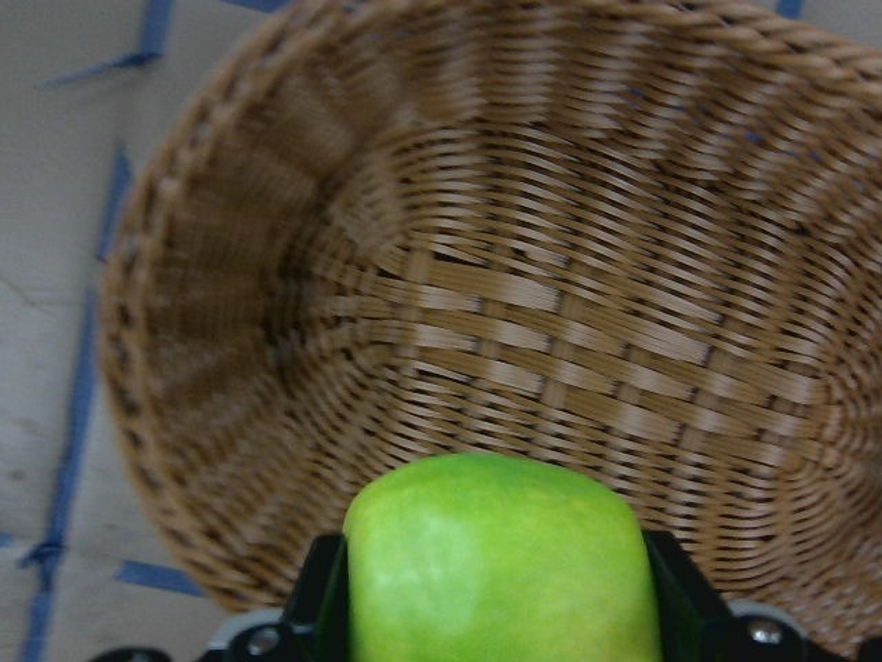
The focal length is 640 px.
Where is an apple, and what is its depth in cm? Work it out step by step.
Location: (488, 557)
Opposite edges: (349, 557), (647, 557)
Apparent size = 647 - 349 = 298 px
True size ≈ 6.6 cm
Depth = focal length × true size / apparent size = 640 × 6.6 / 298 = 14.2 cm
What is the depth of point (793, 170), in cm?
24.0
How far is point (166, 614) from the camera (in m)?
0.268
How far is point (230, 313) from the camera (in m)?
0.235
